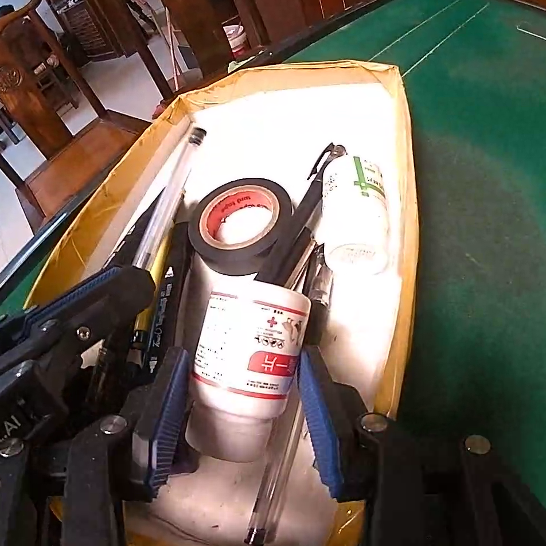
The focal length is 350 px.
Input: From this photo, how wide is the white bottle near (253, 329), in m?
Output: 0.033 metres.
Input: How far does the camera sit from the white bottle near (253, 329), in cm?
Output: 10.6 centimetres.
